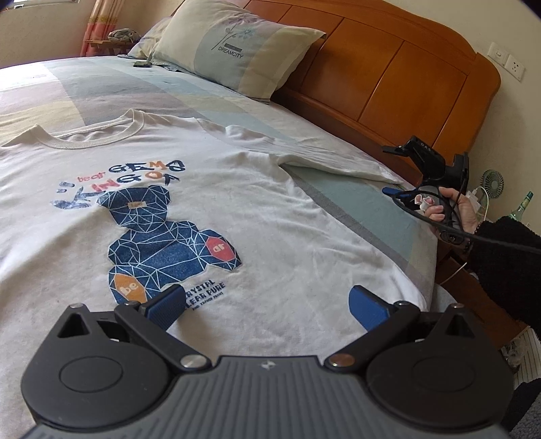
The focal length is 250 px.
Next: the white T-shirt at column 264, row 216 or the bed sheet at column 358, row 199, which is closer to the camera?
The white T-shirt
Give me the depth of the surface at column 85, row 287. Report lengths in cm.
12.4 cm
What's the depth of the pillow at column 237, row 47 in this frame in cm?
69.0 cm
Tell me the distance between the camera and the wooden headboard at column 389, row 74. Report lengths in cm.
66.0 cm
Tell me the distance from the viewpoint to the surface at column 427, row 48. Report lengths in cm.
57.7 cm
